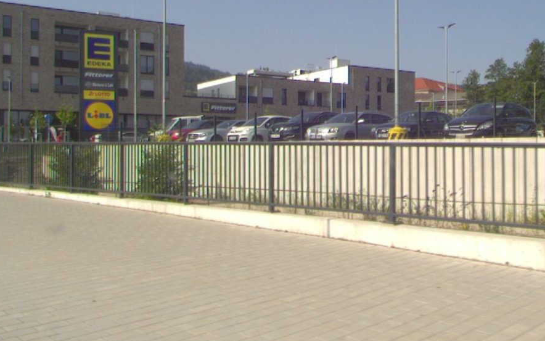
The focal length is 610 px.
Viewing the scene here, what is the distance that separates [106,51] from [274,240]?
3860 cm

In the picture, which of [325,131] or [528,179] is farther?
[325,131]

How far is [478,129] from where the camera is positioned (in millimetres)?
16964

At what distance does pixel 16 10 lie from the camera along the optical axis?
76.7m

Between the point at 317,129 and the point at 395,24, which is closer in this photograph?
the point at 395,24

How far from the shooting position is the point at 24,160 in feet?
57.4

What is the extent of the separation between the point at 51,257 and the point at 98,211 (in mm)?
4559

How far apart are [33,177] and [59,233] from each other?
8.18 m

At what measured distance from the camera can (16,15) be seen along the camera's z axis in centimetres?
7668

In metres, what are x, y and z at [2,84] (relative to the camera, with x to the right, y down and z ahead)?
(-31.30, -9.84, 76.22)

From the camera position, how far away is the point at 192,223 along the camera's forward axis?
1033 cm

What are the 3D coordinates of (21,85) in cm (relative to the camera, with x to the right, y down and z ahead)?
(-2949, -991, 7717)

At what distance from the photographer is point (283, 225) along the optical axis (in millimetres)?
9194

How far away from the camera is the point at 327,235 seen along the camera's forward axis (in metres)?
8.50

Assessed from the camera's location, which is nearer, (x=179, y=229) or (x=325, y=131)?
(x=179, y=229)

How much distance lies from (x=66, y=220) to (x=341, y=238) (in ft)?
17.1

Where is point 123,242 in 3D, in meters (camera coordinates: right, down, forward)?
(-1.96, 0.92, 8.65)

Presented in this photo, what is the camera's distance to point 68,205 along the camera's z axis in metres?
13.4

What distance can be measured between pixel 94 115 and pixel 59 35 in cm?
3973

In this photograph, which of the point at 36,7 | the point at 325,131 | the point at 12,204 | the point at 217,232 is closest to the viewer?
the point at 217,232

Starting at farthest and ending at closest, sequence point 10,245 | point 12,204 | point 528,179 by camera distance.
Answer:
point 528,179 → point 12,204 → point 10,245

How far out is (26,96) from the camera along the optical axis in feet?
254

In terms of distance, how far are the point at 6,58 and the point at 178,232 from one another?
74.7 m
